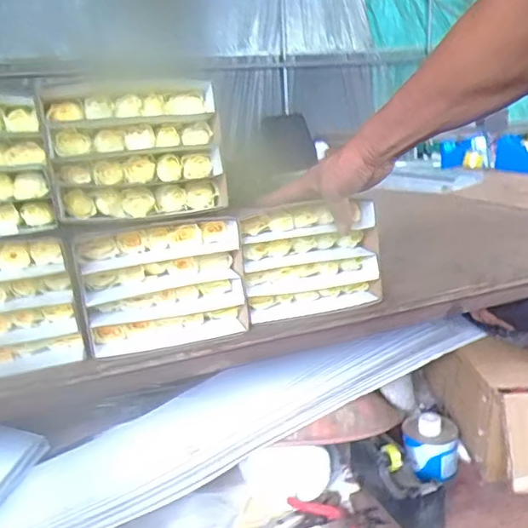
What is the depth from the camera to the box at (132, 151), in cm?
58.2
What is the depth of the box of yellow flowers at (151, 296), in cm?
60.8
